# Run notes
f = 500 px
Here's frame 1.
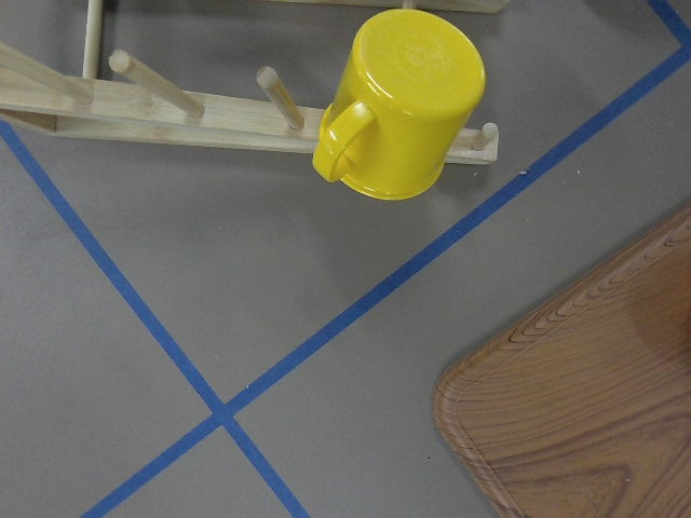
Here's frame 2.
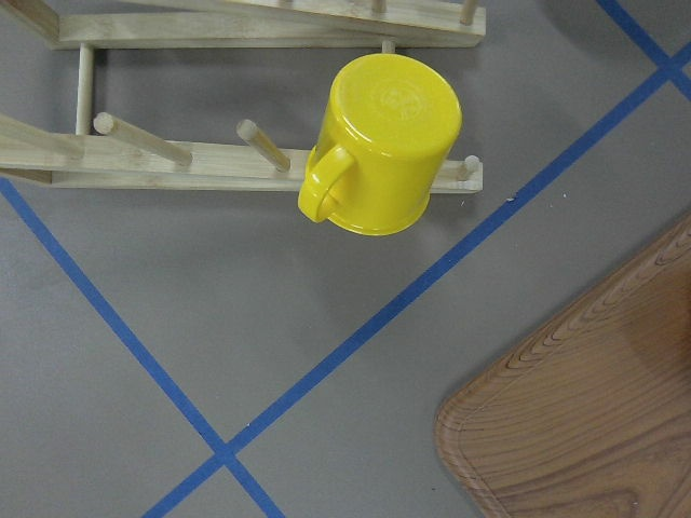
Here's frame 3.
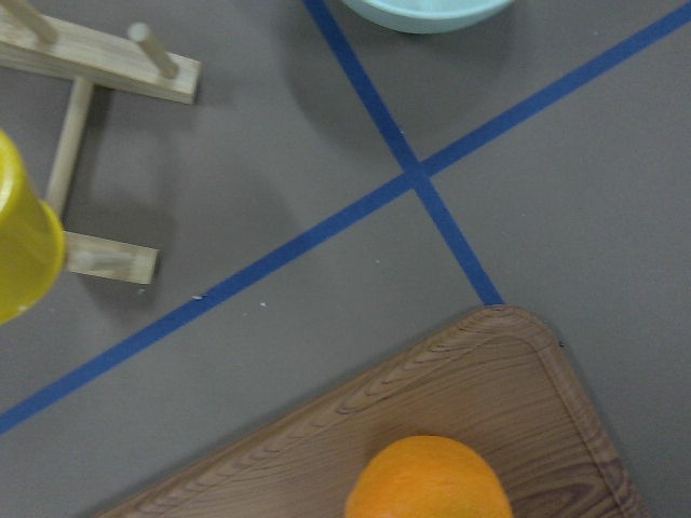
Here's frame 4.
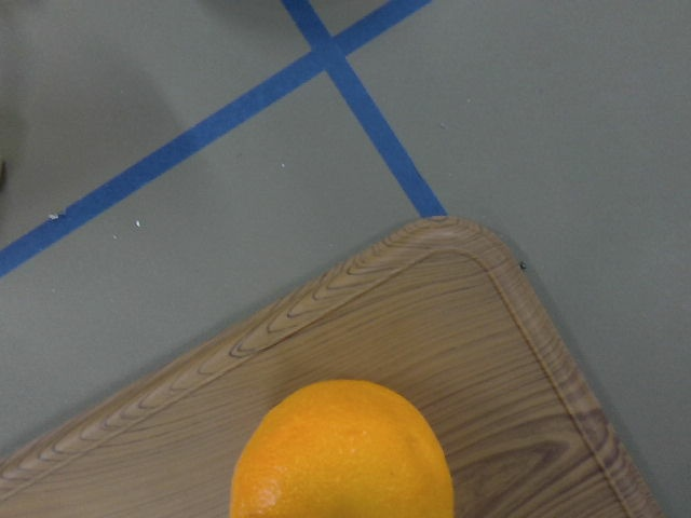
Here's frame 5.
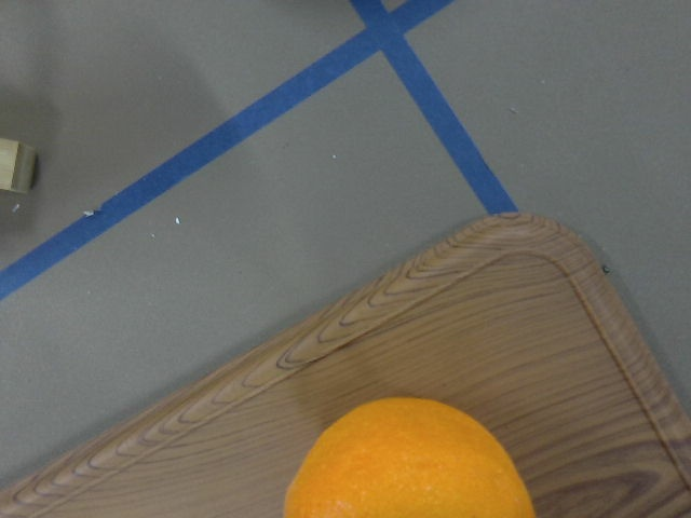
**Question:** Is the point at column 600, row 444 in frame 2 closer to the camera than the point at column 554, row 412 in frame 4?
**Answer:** No.

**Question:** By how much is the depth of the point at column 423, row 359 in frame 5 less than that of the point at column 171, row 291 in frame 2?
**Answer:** 17.6 centimeters.

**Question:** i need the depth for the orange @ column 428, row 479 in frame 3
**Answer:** 22.0 centimeters.

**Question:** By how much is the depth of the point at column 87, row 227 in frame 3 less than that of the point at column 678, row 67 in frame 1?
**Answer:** 5.1 centimeters.

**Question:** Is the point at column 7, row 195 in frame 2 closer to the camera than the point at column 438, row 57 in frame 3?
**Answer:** No.

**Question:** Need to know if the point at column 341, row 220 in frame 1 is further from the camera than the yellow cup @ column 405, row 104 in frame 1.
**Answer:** Yes.

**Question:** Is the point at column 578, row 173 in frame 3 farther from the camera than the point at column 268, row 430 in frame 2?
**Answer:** No.

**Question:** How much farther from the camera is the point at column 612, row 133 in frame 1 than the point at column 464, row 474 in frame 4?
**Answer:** 13.3 centimeters.

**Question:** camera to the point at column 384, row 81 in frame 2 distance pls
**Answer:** 24.2 centimeters.

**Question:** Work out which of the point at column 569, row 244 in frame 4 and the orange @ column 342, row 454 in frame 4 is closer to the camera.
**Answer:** The orange @ column 342, row 454 in frame 4.

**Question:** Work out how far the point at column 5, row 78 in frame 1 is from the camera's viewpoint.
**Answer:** 25.7 centimeters.

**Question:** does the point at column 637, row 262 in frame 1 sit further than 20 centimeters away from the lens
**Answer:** Yes.

